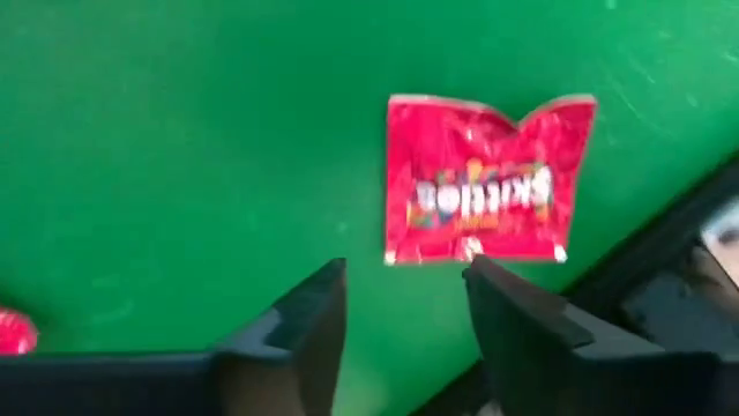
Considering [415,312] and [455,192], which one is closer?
[455,192]

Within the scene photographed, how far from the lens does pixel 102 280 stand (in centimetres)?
16.1

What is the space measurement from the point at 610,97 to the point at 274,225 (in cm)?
15.0

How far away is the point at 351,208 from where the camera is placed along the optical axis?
16.0cm

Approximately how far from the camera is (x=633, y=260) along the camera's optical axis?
0.596 feet

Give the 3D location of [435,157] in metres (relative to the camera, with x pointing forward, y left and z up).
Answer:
(0.147, -0.023, 0.020)

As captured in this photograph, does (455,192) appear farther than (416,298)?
No

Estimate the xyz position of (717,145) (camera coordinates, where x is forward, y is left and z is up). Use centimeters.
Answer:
(17.0, -15.6, 2.9)

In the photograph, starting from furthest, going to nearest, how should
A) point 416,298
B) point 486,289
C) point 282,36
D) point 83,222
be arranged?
1. point 416,298
2. point 83,222
3. point 282,36
4. point 486,289

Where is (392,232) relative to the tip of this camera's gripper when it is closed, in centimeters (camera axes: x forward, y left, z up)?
(5.3, 0.4, 0.8)

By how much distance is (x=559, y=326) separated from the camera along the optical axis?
0.065 meters

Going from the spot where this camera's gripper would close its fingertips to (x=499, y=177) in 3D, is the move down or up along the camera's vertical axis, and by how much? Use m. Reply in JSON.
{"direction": "up", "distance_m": 0.031}

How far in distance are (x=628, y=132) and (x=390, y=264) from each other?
0.119 meters

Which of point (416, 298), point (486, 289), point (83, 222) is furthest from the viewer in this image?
point (416, 298)

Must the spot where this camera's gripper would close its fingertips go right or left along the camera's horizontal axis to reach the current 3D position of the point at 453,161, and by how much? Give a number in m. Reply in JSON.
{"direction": "right", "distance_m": 0.019}

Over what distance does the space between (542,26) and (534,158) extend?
49mm

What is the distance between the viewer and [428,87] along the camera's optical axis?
14.2 centimetres

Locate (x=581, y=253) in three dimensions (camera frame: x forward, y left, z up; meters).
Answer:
(0.187, -0.103, -0.022)

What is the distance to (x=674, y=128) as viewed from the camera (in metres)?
0.163

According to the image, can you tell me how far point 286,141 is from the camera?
145 millimetres

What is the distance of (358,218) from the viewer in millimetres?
163

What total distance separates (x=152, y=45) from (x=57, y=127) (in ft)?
0.155

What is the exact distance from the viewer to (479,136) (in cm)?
14.4

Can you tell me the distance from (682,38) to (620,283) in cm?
10.7

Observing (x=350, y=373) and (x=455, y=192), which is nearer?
(x=455, y=192)

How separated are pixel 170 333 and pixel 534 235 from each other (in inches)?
6.89

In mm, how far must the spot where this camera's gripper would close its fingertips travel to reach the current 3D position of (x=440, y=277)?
77
